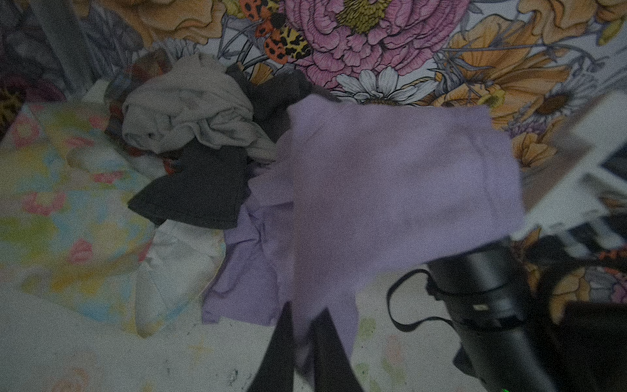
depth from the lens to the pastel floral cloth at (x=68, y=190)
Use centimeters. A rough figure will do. 31 cm
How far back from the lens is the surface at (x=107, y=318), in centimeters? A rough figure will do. 28 cm
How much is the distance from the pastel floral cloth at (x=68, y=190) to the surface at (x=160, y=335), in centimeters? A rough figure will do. 23 cm
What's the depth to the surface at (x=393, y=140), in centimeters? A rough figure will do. 10 cm
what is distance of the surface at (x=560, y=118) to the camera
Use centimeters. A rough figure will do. 54 cm
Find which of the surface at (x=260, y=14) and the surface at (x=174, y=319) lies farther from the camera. The surface at (x=260, y=14)
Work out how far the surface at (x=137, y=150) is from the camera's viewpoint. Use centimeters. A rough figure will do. 35 cm
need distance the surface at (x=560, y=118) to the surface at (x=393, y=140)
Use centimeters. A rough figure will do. 74 cm
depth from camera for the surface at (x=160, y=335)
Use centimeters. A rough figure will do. 30 cm
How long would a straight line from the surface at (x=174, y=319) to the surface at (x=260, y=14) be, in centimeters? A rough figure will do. 49 cm
